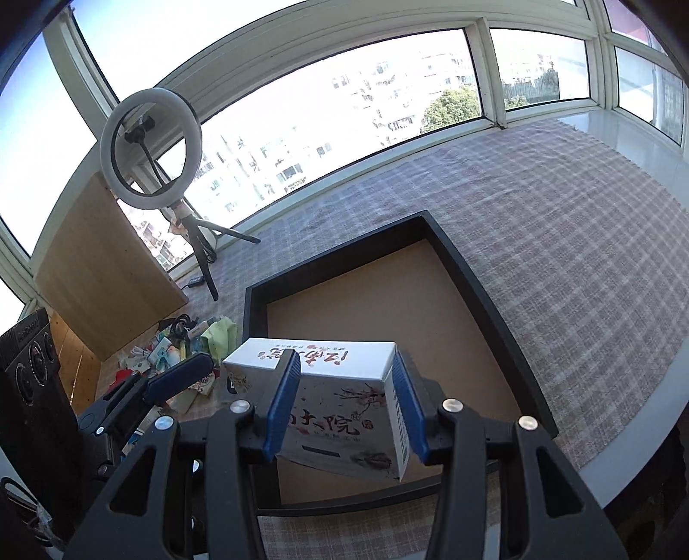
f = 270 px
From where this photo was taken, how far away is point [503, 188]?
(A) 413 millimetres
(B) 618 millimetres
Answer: A
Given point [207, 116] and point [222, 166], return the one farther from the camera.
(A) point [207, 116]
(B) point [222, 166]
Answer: B
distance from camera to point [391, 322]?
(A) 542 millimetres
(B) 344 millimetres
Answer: B
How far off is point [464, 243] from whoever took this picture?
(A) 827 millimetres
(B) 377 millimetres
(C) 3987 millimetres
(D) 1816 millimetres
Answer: B
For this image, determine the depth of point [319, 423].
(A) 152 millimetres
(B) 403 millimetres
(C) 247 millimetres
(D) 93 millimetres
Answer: A
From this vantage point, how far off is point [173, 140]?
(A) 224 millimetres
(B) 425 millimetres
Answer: B
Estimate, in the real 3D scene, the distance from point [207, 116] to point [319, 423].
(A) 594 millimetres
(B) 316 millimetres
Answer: A
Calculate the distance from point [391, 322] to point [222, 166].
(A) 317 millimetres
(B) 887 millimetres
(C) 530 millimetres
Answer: C
